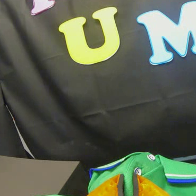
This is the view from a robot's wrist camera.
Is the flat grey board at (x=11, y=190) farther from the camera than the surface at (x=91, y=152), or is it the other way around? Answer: surface at (x=91, y=152)
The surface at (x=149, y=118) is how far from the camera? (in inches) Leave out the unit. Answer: 33.0
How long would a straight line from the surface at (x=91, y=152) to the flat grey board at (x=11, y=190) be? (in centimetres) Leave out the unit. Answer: 74.2
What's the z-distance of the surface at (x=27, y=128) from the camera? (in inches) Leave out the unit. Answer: 40.6
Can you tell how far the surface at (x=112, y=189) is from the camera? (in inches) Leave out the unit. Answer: 4.2
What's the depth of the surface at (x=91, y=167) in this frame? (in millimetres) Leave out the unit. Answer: 1046
